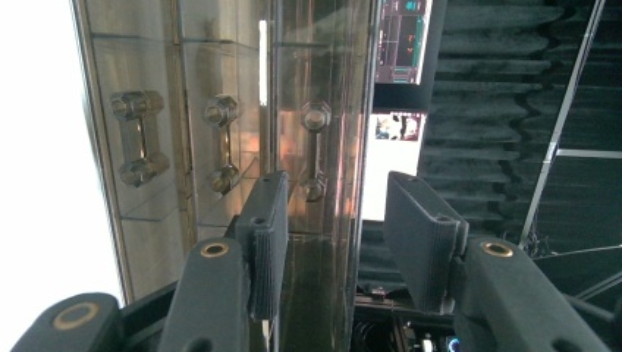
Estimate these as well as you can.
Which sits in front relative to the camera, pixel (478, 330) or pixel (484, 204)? pixel (478, 330)
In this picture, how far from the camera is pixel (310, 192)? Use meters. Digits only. 0.11
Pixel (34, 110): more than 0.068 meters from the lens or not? Yes.
